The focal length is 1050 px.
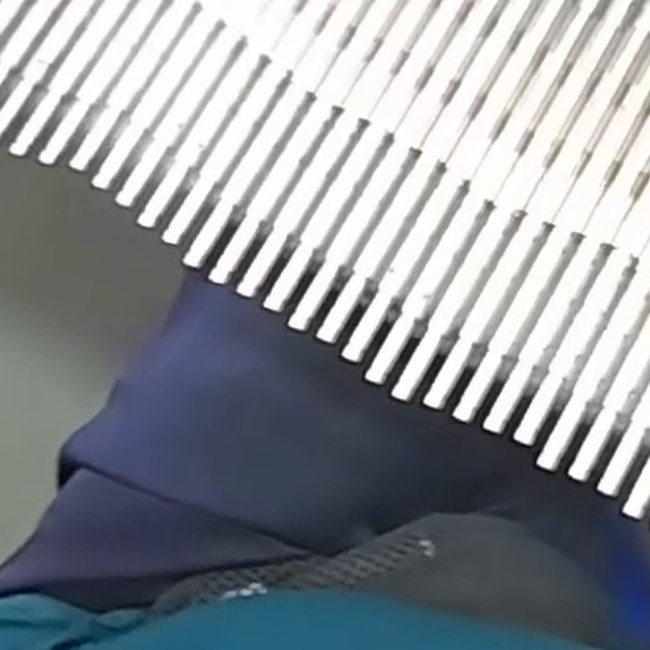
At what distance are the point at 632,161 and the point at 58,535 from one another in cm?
28.6

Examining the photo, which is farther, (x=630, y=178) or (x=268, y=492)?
(x=268, y=492)

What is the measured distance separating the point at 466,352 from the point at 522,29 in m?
0.11

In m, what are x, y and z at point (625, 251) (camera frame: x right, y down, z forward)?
(0.097, -0.024, 0.331)

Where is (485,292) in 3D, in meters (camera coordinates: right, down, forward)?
(0.052, -0.011, 0.335)

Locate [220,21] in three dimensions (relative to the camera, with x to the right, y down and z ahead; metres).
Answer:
(-0.035, -0.103, 0.349)

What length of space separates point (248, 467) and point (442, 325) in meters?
0.12

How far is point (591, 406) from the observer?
32.8cm

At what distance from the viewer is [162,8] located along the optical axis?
13.86 inches

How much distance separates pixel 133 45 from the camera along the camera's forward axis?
0.35m

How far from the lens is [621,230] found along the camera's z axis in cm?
33.1

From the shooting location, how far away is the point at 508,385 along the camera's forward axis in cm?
33.2

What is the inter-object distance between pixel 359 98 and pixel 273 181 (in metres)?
0.04

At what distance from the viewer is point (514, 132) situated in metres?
0.34

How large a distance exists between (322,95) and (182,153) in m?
0.05

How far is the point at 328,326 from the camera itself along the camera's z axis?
1.116ft

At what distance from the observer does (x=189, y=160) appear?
34.7cm

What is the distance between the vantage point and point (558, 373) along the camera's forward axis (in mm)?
330

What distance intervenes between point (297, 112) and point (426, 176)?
0.05 m
